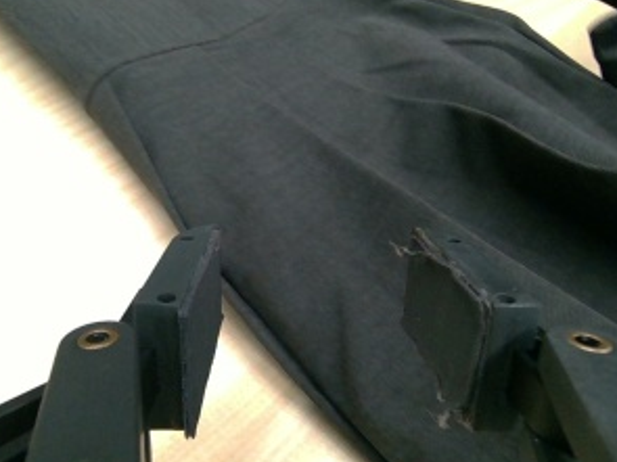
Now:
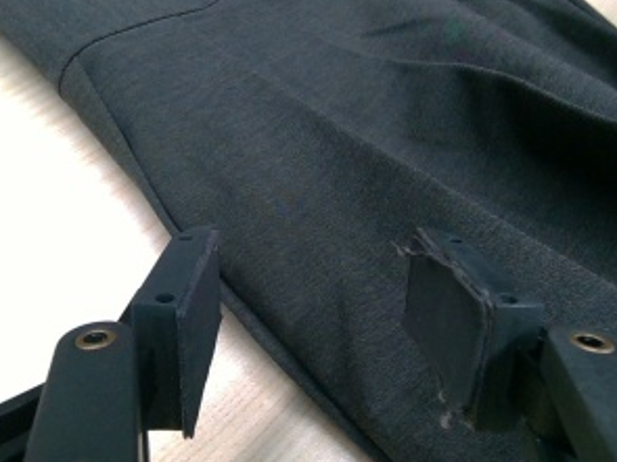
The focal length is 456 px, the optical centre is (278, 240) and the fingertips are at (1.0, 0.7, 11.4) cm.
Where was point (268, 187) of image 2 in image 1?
[277, 204]
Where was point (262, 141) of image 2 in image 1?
[273, 162]
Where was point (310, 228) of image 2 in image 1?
[313, 243]
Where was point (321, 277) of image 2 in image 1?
[322, 286]
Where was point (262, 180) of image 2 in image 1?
[272, 198]
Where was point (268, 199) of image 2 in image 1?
[277, 215]
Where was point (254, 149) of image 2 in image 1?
[265, 169]
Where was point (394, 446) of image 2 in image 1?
[384, 441]
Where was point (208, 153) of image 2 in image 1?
[223, 171]
